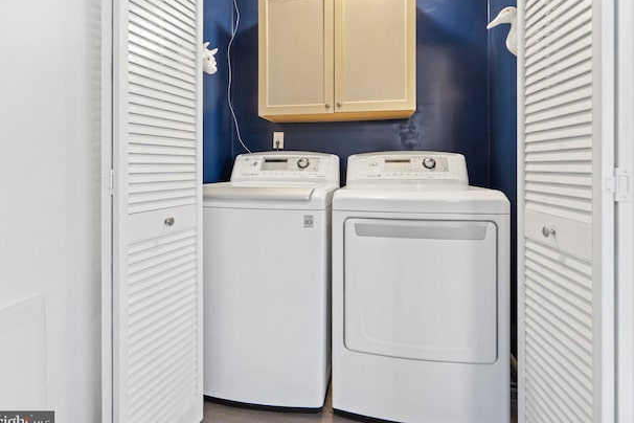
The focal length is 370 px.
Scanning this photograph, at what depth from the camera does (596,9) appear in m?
0.83

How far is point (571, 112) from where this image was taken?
3.09 ft

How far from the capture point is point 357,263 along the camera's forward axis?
158 cm

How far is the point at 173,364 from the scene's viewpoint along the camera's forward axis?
1.40 m

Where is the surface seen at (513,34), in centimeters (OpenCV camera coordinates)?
(83, -75, 159)

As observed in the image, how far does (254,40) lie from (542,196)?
2.11 metres

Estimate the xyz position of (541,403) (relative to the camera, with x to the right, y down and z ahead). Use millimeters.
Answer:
(683, 584, 1142)

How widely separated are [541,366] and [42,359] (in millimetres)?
1439

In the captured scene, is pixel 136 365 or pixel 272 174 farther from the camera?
pixel 272 174

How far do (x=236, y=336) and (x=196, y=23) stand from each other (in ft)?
4.41

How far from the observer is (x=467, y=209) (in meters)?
1.45

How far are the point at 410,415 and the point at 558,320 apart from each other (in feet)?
2.60

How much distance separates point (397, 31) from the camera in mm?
2046

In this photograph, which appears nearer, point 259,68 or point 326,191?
point 326,191

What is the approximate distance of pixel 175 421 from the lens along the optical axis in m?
1.42

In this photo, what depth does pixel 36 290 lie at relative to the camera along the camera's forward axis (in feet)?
3.31

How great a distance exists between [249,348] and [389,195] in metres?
0.92

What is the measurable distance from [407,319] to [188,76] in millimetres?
1313

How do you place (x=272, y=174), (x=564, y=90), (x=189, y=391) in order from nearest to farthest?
(x=564, y=90) → (x=189, y=391) → (x=272, y=174)

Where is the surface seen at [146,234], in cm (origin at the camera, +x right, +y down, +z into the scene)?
(-56, 7, 124)

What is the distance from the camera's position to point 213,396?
176 centimetres

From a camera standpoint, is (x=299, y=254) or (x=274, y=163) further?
(x=274, y=163)

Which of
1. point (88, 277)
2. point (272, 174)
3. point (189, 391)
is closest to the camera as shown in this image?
point (88, 277)
